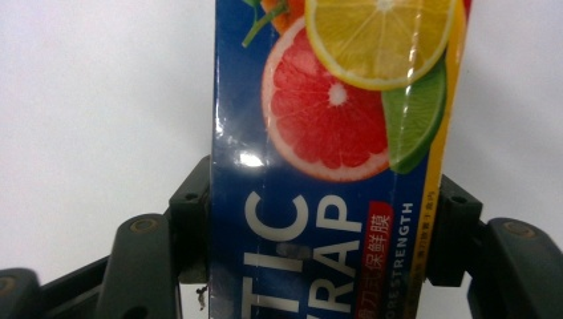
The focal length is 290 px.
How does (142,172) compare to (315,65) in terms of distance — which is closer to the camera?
(315,65)

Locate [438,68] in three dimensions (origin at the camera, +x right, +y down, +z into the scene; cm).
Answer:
(3.2, -1.8, 5.8)

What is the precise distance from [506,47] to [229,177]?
0.380 ft

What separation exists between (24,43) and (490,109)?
0.19m

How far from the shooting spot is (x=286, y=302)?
0.07 metres

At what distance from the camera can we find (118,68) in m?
0.12

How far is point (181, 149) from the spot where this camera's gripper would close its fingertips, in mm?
53

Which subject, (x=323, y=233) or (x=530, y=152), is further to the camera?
(x=530, y=152)

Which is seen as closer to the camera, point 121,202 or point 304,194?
point 304,194

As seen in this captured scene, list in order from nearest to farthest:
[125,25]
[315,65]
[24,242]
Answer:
[315,65]
[125,25]
[24,242]

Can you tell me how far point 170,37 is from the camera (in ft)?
0.37

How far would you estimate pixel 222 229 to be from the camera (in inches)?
2.83

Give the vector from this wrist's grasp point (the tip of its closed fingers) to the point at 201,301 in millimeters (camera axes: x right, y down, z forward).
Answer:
(-43, 53, 9)

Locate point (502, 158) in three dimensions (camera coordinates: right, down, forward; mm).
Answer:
(91, 0, 117)

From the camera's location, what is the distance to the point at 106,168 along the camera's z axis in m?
0.12

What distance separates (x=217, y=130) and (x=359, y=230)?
0.04 meters

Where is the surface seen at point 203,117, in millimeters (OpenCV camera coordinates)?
(-32, -17, 119)

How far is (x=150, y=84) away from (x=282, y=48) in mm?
77

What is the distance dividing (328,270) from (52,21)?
0.14 meters

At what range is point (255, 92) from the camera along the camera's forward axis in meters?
0.06

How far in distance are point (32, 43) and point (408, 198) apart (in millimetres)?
149

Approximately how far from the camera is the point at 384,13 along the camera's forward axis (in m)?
0.06

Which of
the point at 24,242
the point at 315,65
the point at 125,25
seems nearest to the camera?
the point at 315,65

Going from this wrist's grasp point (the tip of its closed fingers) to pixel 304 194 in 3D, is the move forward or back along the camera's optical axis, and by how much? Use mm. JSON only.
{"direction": "back", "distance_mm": 46}

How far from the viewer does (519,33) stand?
0.354 feet

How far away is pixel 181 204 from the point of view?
72 mm

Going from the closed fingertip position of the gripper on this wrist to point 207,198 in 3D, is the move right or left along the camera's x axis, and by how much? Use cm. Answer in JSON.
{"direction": "left", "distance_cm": 2.8}
